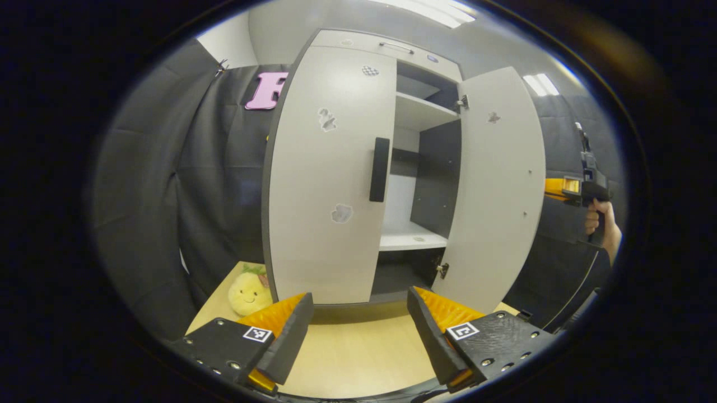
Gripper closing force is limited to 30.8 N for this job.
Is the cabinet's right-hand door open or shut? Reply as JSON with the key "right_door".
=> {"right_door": "open"}
Does point column 488, row 281 lie farther from the camera than the shelves near column 411, row 241? (yes/no)
=> No
quick check: point column 408, row 123 or point column 206, row 228 closer to cam?
=> Point column 408, row 123
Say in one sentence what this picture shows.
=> A fisheye view from a gripper shows a pale cabinet with one door open, standing on a light wooden surface in front of dark curtains.
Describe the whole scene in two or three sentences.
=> A pale two-door cabinet with stickers on it stands on a light wood surface, its right door swung open to show mostly empty shelves. A smiling yellow plush toy sits to the left, and a pink letter F hangs on the dark curtain behind. Your two gripper jaws reach in from the bottom, and a hand holding another black and orange device is at the right edge.
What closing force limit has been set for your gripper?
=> 30.8 N
